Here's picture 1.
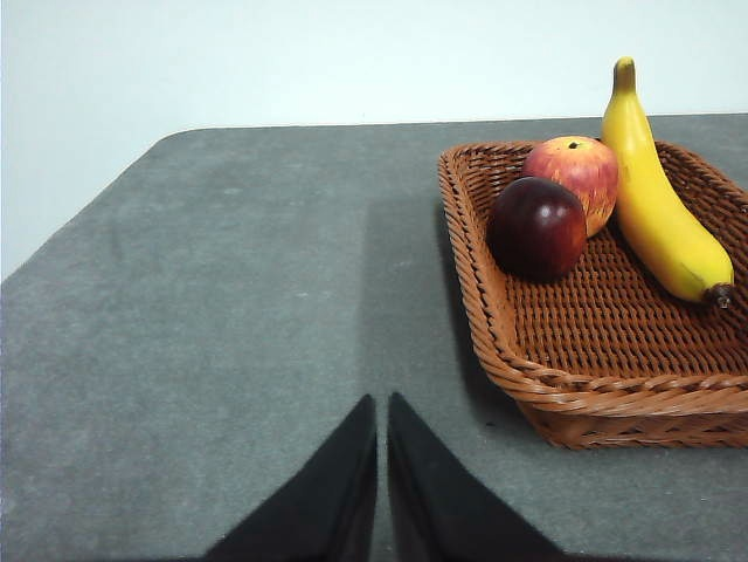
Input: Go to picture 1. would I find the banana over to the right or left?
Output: right
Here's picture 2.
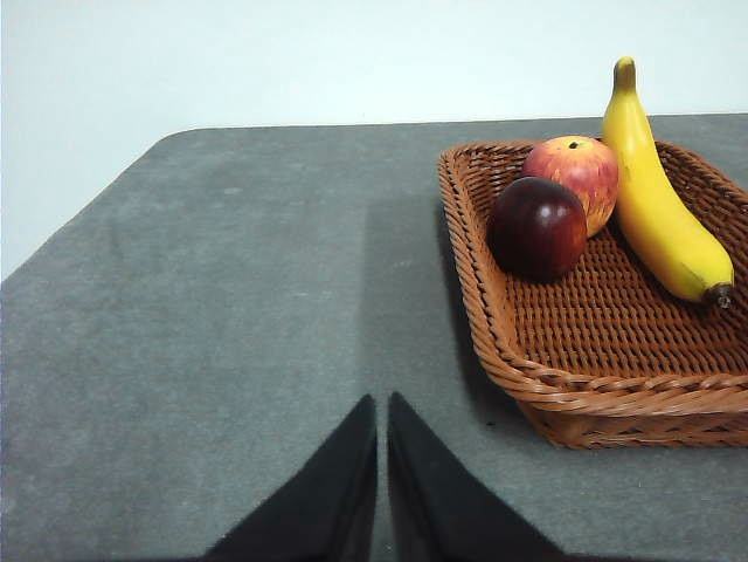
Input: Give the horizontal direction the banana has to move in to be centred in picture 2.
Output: left
